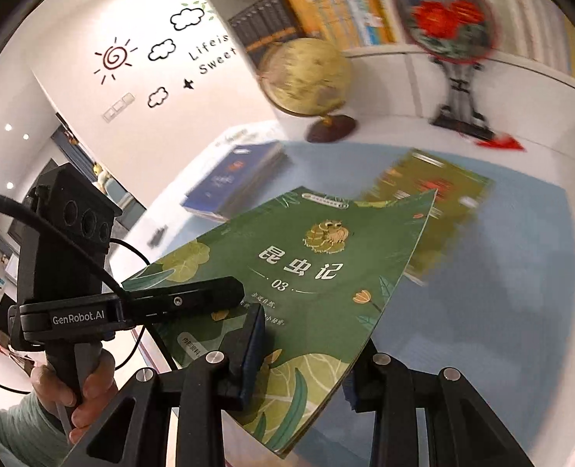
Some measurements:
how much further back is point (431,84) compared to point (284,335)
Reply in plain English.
Point (431,84) sits 274 mm further back.

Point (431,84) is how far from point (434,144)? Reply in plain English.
About 165 mm, straight-line.

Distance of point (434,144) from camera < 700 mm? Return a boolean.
True

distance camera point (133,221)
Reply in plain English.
Estimated at 1577 mm.

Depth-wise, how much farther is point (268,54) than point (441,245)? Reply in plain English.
Estimated 177 mm.

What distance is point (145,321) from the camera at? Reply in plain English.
I'd estimate 107 mm.

